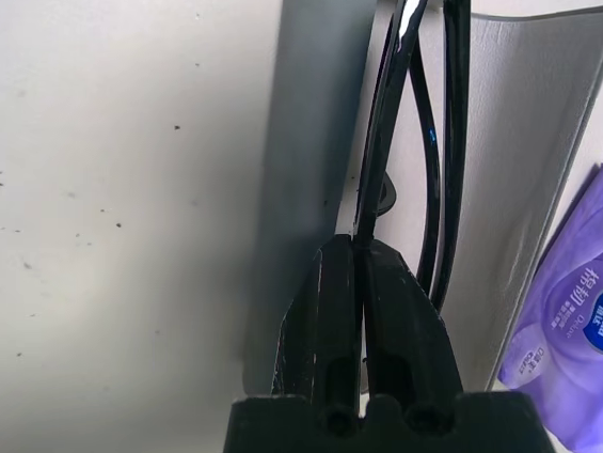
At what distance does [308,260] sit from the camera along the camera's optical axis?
0.139 metres

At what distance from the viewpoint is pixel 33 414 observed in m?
0.168

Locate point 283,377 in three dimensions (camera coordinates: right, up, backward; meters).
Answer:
(-0.004, -0.030, -0.083)

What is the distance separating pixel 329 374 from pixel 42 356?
134 millimetres

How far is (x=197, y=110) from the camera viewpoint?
141mm

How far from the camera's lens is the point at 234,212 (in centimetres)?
15.8

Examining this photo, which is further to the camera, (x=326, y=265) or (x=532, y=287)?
(x=532, y=287)

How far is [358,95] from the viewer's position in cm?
13.3

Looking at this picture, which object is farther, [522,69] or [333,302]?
[522,69]

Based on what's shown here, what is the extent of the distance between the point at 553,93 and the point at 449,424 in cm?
10.8

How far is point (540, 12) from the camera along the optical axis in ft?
0.530

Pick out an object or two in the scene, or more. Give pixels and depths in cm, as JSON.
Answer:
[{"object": "case", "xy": [305, 122], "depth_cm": 13.2}, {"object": "black sunglasses", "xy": [387, 114], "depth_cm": 11.8}]

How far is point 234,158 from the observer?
15.1cm

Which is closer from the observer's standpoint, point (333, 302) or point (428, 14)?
point (333, 302)

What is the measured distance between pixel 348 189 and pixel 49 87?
0.341 feet

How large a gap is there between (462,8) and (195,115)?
9.0cm

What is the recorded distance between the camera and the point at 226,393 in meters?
0.191

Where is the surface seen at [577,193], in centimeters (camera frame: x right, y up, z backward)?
(13.9, 1.6, -20.6)
